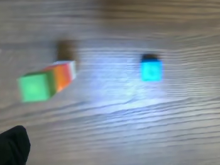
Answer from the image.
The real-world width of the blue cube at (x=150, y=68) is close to 2.6 cm.
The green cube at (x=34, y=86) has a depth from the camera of 19.9 cm.
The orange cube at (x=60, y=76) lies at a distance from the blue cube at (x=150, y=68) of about 11.2 cm.
